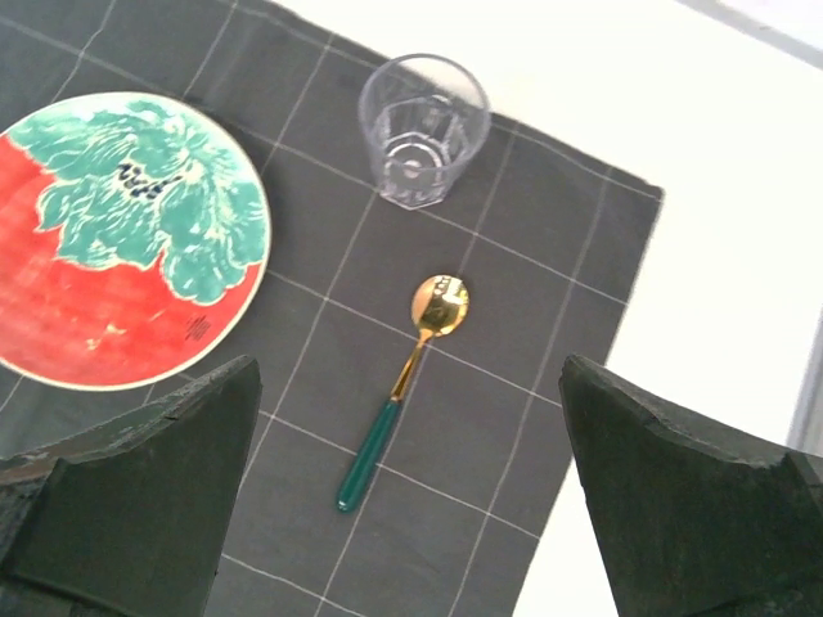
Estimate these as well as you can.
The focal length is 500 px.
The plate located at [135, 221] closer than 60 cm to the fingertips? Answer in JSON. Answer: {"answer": true}
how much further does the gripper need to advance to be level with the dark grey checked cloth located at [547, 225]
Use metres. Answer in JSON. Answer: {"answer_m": 0.228}
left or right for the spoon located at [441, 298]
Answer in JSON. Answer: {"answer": "right"}
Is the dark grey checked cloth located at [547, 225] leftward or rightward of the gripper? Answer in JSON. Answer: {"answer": "right"}
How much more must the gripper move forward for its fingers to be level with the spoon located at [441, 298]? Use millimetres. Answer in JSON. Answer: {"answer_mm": 158}
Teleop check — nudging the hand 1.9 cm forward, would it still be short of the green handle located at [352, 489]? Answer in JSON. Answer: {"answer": true}
